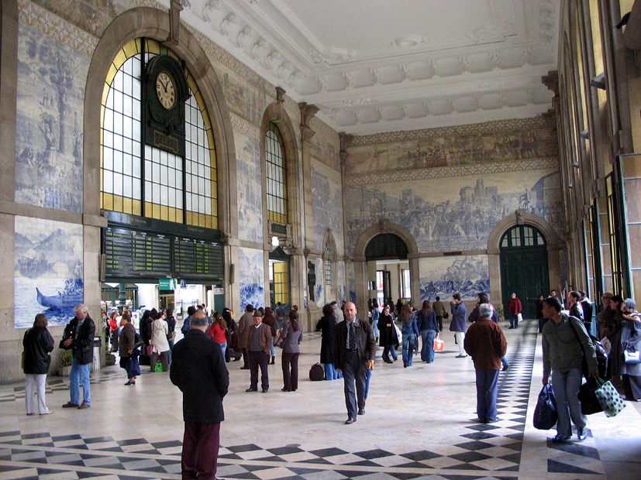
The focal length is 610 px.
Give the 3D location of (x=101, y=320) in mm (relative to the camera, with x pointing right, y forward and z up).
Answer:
(-4970, 13789, -1818)

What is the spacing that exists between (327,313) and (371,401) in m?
2.61

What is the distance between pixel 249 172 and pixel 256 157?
2.88 feet

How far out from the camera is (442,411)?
8.16 m

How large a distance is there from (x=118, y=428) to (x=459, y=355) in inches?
362

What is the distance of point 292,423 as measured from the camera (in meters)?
7.60

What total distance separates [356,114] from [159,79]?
14691 millimetres

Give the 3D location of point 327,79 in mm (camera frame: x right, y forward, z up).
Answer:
(301, 26234, 6934)

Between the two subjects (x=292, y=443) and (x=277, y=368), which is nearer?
(x=292, y=443)

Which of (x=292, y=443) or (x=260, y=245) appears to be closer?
(x=292, y=443)

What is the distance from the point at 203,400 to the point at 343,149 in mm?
27543

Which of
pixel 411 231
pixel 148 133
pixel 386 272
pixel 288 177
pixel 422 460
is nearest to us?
pixel 422 460

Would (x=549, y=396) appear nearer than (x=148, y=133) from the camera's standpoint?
Yes

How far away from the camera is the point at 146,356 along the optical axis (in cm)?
1345

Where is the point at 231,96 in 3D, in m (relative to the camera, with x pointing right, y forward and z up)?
(-3.07, 20.95, 4.95)

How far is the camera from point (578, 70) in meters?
15.1

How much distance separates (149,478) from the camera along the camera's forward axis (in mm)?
5496

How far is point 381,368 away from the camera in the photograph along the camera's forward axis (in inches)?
516

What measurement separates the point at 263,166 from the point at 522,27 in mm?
10754

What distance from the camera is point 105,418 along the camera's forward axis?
8.26 metres

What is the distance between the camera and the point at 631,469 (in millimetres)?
5125

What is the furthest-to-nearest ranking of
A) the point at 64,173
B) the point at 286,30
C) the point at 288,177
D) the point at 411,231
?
the point at 411,231, the point at 288,177, the point at 286,30, the point at 64,173

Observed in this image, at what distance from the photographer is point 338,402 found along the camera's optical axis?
9008 mm
